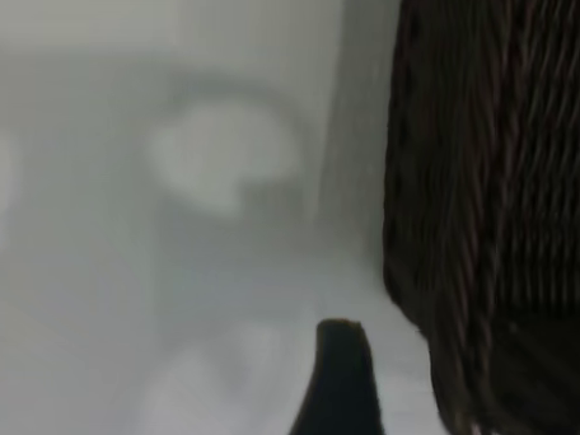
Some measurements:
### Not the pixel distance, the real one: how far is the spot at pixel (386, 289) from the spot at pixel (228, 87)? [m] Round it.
0.11 meters

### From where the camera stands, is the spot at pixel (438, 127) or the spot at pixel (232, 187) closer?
The spot at pixel (438, 127)

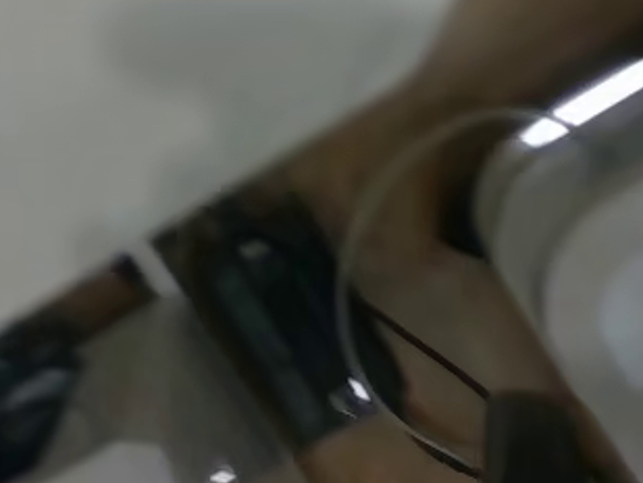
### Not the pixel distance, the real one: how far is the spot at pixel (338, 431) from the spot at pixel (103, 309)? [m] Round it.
0.29 meters

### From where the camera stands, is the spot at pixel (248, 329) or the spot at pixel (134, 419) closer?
The spot at pixel (134, 419)

